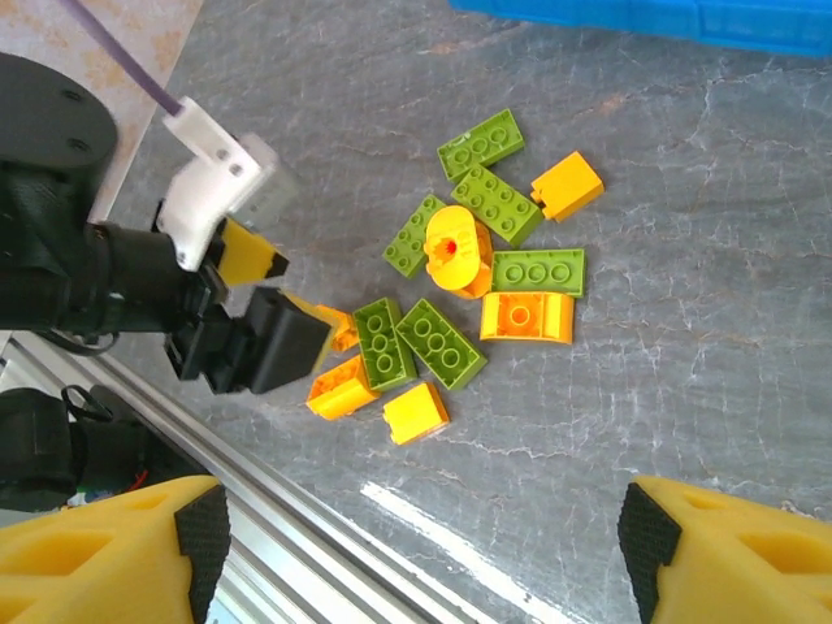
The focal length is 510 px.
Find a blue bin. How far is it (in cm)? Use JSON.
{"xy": [784, 26], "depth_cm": 28.6}
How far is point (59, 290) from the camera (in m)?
0.231
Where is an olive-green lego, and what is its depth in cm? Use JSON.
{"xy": [406, 254], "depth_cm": 40.3}
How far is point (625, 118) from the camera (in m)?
0.358
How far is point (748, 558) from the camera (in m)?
0.062
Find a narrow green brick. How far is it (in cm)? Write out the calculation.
Position in the image: (501, 207)
Opposite edges: (483, 223), (511, 189)
Size in pixels = sqrt((511 - 483)^2 + (223 - 189)^2) = 44 px
Real size: about 3.1 cm
Depth = focal length * real size / size in pixels = 510 * 3.1 / 44 = 35.9 cm
